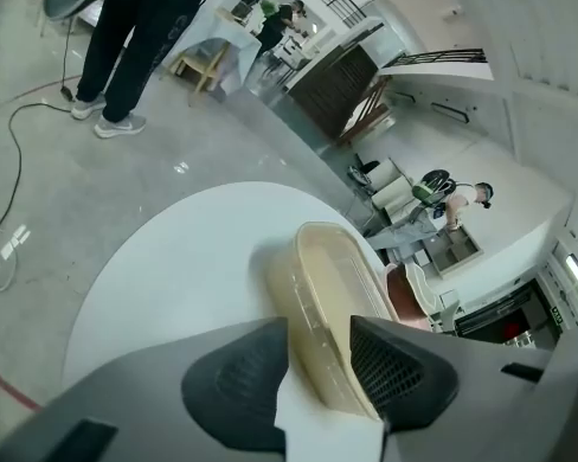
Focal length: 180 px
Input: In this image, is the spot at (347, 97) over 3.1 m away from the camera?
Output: Yes.
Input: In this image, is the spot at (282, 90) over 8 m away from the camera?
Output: No.
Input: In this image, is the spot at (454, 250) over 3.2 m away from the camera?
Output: No.
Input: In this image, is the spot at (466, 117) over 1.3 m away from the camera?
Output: Yes.
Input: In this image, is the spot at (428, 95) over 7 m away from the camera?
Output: No.
